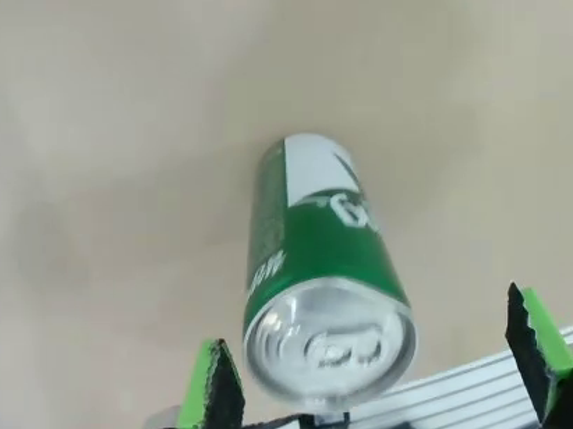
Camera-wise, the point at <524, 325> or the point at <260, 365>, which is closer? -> point at <524, 325>
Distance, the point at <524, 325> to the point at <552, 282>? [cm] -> 22
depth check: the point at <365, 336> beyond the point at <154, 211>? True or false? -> False
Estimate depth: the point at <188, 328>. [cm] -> 30
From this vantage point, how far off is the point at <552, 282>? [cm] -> 30
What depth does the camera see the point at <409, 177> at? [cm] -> 26
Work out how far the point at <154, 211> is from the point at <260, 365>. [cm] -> 14
